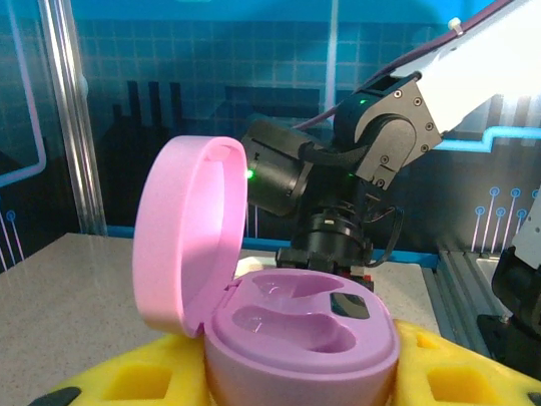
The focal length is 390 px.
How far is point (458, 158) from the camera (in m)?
0.69
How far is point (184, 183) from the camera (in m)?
0.07
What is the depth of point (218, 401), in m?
0.07
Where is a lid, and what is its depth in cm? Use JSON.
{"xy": [185, 195], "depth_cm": 6.5}
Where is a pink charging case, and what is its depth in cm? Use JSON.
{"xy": [328, 387], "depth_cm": 6.2}
